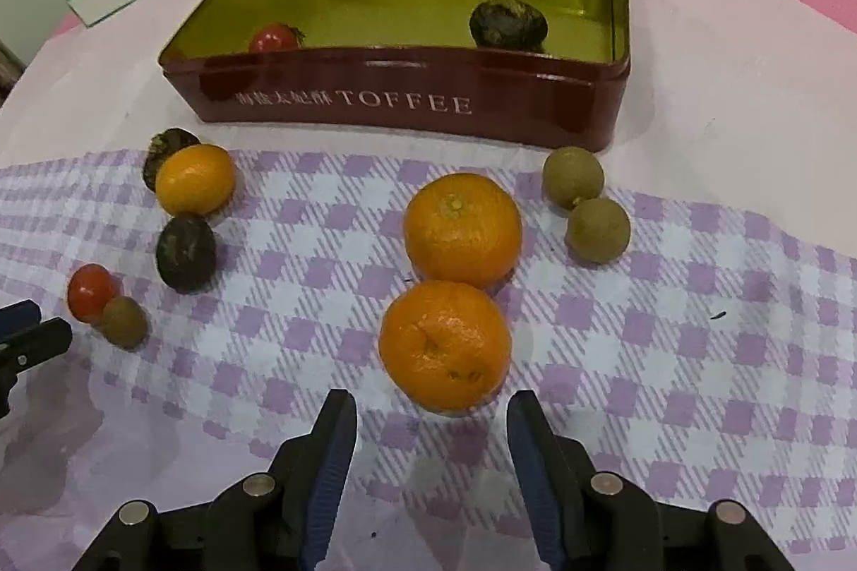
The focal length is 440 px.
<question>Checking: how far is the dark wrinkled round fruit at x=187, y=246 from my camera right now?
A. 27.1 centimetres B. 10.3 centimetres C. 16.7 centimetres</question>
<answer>C</answer>
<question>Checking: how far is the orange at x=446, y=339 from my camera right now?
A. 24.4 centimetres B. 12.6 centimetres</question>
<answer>B</answer>
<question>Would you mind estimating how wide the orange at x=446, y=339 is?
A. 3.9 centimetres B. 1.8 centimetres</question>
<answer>A</answer>
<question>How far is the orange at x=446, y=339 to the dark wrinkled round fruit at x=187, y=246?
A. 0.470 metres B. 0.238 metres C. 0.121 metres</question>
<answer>C</answer>
